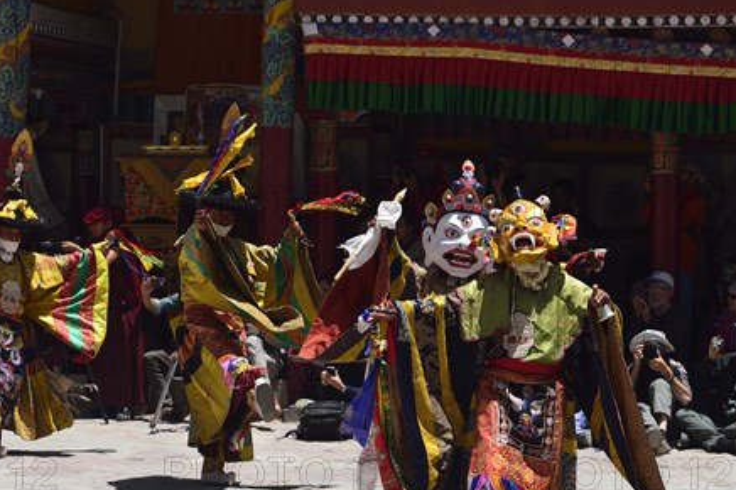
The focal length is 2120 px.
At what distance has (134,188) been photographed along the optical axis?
55.6 feet

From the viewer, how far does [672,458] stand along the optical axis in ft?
44.8

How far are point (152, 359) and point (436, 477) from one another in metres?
5.33

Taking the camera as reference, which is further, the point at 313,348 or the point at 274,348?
the point at 274,348

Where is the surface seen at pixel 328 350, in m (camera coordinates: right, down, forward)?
(-0.21, 0.55, 11.11)

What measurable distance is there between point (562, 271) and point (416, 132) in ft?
27.1

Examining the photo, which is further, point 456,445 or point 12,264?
point 12,264

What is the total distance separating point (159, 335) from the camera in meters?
16.0

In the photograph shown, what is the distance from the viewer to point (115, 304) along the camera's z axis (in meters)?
15.7

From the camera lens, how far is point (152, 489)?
1219cm

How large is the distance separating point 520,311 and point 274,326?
248cm

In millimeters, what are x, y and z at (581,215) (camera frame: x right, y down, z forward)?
(1753, -242, 17473)

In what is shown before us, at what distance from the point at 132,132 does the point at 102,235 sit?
3378 mm

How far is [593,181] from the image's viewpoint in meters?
18.6

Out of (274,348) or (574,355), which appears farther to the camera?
(274,348)

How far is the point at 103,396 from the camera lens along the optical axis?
50.9ft

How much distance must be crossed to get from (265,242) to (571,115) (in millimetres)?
2484

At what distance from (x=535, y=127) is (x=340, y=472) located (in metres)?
6.22

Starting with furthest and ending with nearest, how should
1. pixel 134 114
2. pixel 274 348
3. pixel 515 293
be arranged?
pixel 134 114, pixel 274 348, pixel 515 293

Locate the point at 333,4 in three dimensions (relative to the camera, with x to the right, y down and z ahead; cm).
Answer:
(-26, -180, 1594)

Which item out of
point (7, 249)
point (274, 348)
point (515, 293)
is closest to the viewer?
point (515, 293)

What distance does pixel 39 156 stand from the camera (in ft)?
62.8

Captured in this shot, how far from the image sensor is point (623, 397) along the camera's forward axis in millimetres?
10320
